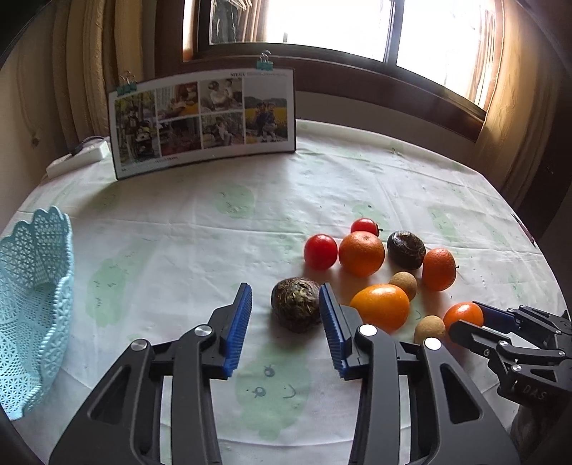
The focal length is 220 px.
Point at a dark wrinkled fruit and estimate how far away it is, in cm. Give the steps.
Position in the image: (295, 296)
Edges: (294, 277), (296, 332)
Span in pixels = sqrt((296 - 294)^2 + (332 - 277)^2) = 55 px
Actual span ≈ 3.7 cm
Depth = focal length * actual span / span in pixels = 220 * 3.7 / 55 = 14.8 cm
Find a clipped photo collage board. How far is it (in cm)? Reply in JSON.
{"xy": [177, 120], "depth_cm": 26.0}
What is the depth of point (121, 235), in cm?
18.7
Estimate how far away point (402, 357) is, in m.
0.064
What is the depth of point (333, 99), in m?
0.592
